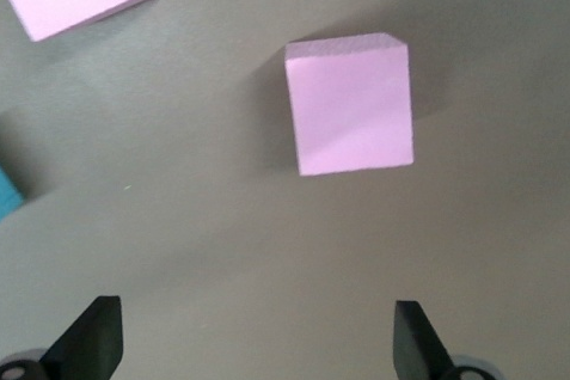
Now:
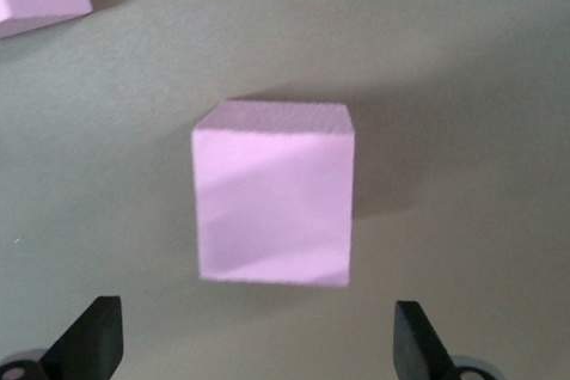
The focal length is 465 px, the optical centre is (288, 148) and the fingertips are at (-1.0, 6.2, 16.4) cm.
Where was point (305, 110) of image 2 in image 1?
[357, 39]
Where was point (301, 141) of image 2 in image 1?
[369, 56]
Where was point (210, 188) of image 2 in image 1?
[303, 103]
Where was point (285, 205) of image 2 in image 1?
[361, 107]
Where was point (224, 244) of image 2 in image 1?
[317, 144]
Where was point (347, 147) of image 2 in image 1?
[402, 56]
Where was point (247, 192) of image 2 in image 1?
[332, 102]
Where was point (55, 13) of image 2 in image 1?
out of view
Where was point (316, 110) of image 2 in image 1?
[365, 38]
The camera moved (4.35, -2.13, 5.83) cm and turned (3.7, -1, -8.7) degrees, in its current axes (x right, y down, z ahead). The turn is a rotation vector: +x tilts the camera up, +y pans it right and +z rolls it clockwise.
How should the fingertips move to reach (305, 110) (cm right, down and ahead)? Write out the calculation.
Same point in image 1: (357, 39)
Lens distortion: small
With the camera's turn undone = (357, 39) rotated by (-3.7, 1, 8.7) degrees = (378, 82)
Shift in x = 378 - 305 = 73 px
Pixels from centre = 378 - 288 = 90 px
Depth = (focal length * move right - pixels from centre * move ahead) / shift = (465 * 4.35 - 90 * 5.83) / 73 = (2022.75 - 524.7) / 73 = 1498.05 / 73 = 20.5 cm
Right of the camera = (x - centre x) * depth / focal length = (305 - 288) * 20.5 / 465 = 0.7 cm
Down from the camera = (y - centre y) * depth / focal length = (110 - 148) * 20.5 / 465 = -1.7 cm
From the fingertips = (right, down, depth) - fingertips = (0.7, -1.7, 20.5) - (-1.0, 6.2, 16.4) = (1.7, -7.9, 4.1) cm
Would the fingertips close on that exact spot? no
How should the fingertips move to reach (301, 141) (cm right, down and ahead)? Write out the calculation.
Same point in image 1: (369, 56)
Lens distortion: small
With the camera's turn undone = (369, 56) rotated by (-3.7, 1, 8.7) degrees = (387, 100)
Shift in x = 387 - 301 = 86 px
Pixels from centre = 387 - 288 = 99 px
Depth = (focal length * move right - pixels from centre * move ahead) / shift = (465 * 4.35 - 99 * 5.83) / 86 = (2022.75 - 577.17) / 86 = 1445.58 / 86 = 16.8 cm
Right of the camera = (x - centre x) * depth / focal length = (301 - 288) * 16.8 / 465 = 0.5 cm
Down from the camera = (y - centre y) * depth / focal length = (141 - 148) * 16.8 / 465 = -0.3 cm
From the fingertips = (right, down, depth) - fingertips = (0.5, -0.3, 16.8) - (-1.0, 6.2, 16.4) = (1.5, -6.5, 0.4) cm
Would the fingertips close on that exact spot? no
